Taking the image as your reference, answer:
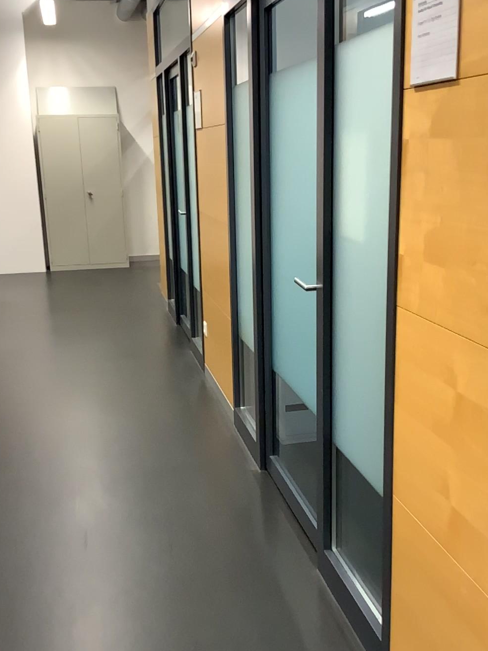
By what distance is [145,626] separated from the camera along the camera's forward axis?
8.08 ft

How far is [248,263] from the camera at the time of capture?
347cm

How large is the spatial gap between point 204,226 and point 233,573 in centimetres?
256

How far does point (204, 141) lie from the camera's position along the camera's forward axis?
15.3 feet

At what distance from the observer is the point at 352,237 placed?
7.25 ft

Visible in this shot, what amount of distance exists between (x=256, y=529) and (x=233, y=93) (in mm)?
1836

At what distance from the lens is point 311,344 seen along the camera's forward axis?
288 centimetres

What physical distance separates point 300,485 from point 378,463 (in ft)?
4.36

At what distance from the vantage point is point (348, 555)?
285 cm

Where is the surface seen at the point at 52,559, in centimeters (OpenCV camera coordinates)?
(-71, 86, 287)

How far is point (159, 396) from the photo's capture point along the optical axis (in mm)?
4763

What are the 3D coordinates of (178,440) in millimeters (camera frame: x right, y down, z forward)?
(-338, 597, 4042)

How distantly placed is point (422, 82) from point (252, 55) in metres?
1.68

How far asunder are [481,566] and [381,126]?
1.10 metres

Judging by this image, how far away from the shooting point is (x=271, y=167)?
3248 mm

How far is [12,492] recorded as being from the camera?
3452 mm

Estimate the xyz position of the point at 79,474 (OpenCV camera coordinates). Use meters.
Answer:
(-0.77, 0.69, 3.64)

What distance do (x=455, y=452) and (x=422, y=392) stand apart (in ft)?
0.65
